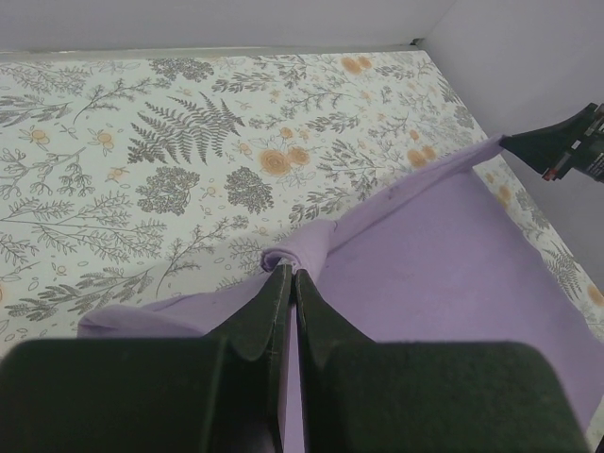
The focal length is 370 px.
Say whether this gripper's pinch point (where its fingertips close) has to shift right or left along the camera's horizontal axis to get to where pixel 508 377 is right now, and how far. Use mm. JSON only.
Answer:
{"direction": "right", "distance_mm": 19}

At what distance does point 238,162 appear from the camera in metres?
0.443

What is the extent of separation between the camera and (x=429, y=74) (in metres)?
0.749

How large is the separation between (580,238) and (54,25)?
882mm

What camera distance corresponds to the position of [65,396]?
0.098 ft

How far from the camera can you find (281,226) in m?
0.429

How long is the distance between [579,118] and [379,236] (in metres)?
0.310

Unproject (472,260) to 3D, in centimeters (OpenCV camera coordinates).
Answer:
(26.4, 4.6, 54.7)

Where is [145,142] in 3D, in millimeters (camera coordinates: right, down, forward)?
(-163, -95, 403)

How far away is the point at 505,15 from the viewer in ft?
2.261

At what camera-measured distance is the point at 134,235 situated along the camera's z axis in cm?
35.3

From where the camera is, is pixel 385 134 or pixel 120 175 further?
pixel 385 134

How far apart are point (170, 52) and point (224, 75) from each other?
0.074 m

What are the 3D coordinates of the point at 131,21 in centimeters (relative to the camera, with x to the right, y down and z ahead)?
(-19.7, -25.2, 44.2)

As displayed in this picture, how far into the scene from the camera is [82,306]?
30.8 centimetres

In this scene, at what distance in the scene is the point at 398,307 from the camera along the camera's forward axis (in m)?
0.447

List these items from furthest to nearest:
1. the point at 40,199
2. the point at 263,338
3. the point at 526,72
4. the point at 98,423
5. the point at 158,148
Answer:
1. the point at 526,72
2. the point at 158,148
3. the point at 40,199
4. the point at 263,338
5. the point at 98,423

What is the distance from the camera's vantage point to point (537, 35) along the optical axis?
658 mm

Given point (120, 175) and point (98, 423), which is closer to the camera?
point (98, 423)

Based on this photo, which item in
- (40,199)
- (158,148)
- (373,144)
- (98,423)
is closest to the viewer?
(98,423)

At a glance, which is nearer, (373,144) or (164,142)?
(164,142)

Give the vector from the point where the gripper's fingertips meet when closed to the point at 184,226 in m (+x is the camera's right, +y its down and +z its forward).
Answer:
(-0.111, -0.022, 0.229)

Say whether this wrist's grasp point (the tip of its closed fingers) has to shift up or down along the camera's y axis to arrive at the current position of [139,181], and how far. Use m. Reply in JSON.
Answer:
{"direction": "up", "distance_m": 0.068}

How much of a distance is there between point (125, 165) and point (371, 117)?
0.386 meters

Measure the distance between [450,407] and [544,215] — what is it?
808 mm

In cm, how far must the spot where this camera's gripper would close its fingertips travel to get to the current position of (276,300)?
4.6
